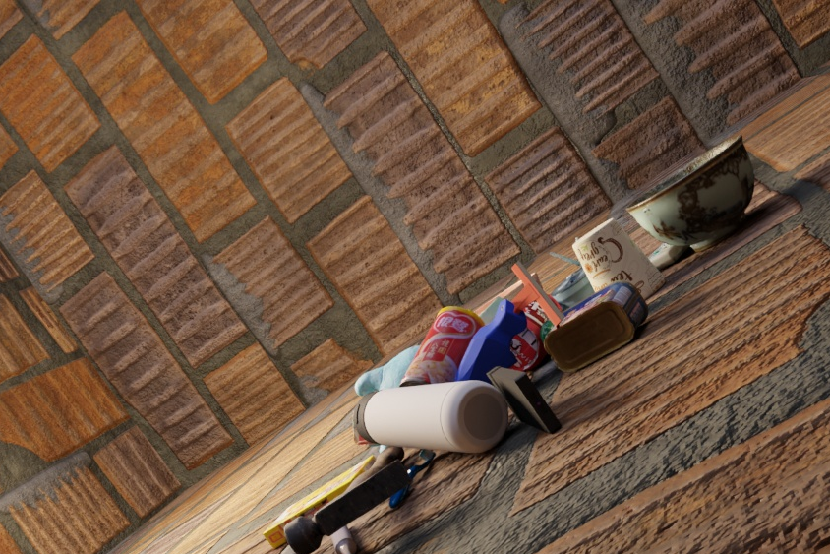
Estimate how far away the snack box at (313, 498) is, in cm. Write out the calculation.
Opposite edges: (269, 544), (373, 454)
True size parallel to the image plane: about 16.8 cm
Apparent size = sqrt((373 - 269)^2 + (544 - 454)^2) = 138 px
Focal length: about 900 px
Distance = focal length * true size / apparent size = 900 * 16.8 / 138 = 109.6 cm
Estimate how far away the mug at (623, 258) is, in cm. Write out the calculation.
Opposite edges: (591, 230), (649, 297)
True size parallel to the image plane: about 10.9 cm
Apparent size = sqrt((649 - 591)^2 + (297 - 230)^2) = 89 px
Distance = focal length * true size / apparent size = 900 * 10.9 / 89 = 110.2 cm
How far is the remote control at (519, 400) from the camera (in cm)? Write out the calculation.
Opposite edges: (501, 366), (552, 433)
True size parallel to the image plane: about 7.7 cm
Apparent size = sqrt((552 - 501)^2 + (433 - 366)^2) = 84 px
Distance = focal length * true size / apparent size = 900 * 7.7 / 84 = 82.5 cm
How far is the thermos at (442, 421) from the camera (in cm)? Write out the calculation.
Opposite edges: (355, 417), (509, 417)
True size parallel to the image plane: about 16.1 cm
Apparent size = 509 - 355 = 154 px
Distance = focal length * true size / apparent size = 900 * 16.1 / 154 = 94.1 cm
